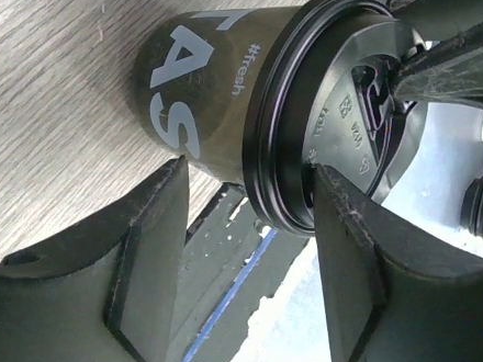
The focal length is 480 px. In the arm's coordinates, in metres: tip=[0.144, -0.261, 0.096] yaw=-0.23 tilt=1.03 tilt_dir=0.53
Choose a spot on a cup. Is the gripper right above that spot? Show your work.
Cup: pixel (192, 104)
Spot straight below the gripper: (248, 169)
Gap right in the image ≈ 0.007 m (measured in the arm's xy plane; from this camera angle, the point appears left of the landing spot)
Gap up in the image ≈ 0.015 m
Image right, in the arm's axes = (cos(yaw), sin(yaw)) = (cos(-0.23), sin(-0.23)) = (0.974, -0.228)
Image up, in the arm's axes = (-sin(yaw), cos(yaw)) = (0.228, 0.974)
Move = gap right * image right + gap up * image up = 0.007 * (0.974, -0.228) + 0.015 * (0.228, 0.974) = (0.010, 0.013) m
Goal = tip + move = (0.144, -0.261) + (0.010, 0.013) = (0.154, -0.248) m
Length of the move = sqrt(0.010^2 + 0.013^2) = 0.016 m
Lined up (within 0.02 m)? 0.016 < 0.02, so yes
